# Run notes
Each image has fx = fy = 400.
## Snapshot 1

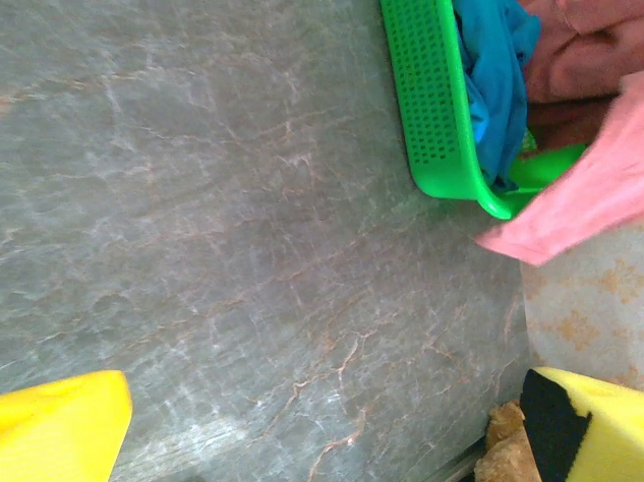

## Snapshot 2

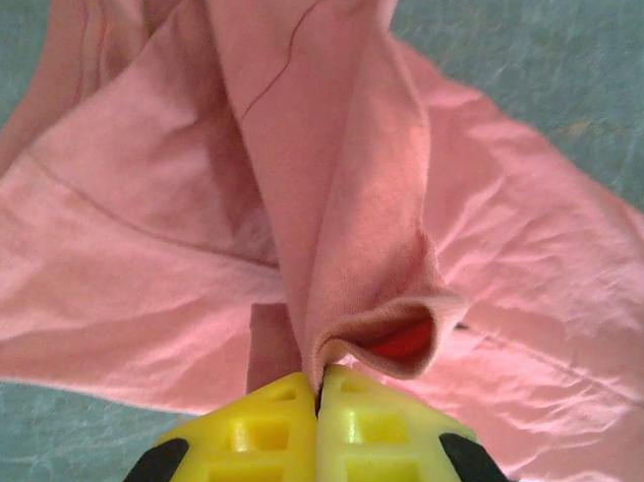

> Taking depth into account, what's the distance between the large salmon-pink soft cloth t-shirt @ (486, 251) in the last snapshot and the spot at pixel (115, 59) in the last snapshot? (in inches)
9.9 inches
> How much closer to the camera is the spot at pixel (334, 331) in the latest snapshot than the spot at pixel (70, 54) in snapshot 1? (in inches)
5.7 inches
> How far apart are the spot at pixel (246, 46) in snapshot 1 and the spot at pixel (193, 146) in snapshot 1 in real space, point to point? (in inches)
3.9 inches
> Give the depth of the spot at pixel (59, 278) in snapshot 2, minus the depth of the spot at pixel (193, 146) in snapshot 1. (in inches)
-3.7 inches
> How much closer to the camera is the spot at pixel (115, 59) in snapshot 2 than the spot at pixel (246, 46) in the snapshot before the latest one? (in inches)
5.4 inches
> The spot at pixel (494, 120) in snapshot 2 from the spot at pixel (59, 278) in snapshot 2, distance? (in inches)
10.5 inches
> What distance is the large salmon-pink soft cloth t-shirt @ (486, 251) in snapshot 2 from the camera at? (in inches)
11.1 inches
